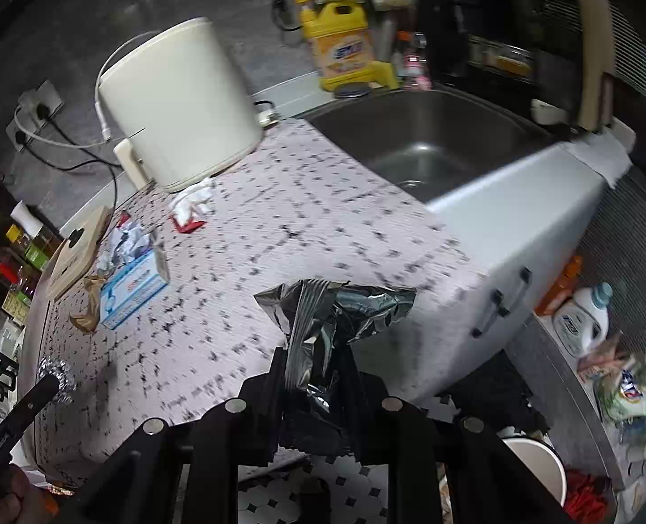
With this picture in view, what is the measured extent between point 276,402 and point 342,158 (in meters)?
0.33

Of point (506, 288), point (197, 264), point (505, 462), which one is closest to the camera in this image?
point (505, 462)

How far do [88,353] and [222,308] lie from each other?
22.9 centimetres

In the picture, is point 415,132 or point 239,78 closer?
point 239,78

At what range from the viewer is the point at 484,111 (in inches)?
15.57

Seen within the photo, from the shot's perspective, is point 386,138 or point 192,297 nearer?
point 192,297

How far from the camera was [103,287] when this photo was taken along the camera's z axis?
0.29m

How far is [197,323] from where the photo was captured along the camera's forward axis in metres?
0.24

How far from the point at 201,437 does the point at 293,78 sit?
0.70 meters

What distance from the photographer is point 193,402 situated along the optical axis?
0.616 ft

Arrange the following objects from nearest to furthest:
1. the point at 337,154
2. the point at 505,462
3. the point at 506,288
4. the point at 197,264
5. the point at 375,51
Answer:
the point at 505,462, the point at 506,288, the point at 197,264, the point at 337,154, the point at 375,51

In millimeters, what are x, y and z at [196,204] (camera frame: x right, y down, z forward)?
(-177, -83, 355)

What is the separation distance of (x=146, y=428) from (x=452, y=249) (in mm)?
234

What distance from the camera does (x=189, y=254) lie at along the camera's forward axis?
308mm

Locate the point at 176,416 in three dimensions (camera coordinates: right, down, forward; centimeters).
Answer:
(-12.4, 12.9, 18.2)

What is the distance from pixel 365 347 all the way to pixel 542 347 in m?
0.86

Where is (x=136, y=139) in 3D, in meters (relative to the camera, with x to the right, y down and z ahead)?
(-0.284, -0.198, 0.323)

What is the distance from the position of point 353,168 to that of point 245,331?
0.748ft

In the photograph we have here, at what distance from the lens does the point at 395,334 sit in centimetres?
19.2

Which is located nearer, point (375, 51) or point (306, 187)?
point (306, 187)

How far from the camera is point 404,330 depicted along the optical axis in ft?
0.63

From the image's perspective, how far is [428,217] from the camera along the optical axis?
0.24 m

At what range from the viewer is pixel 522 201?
234 mm
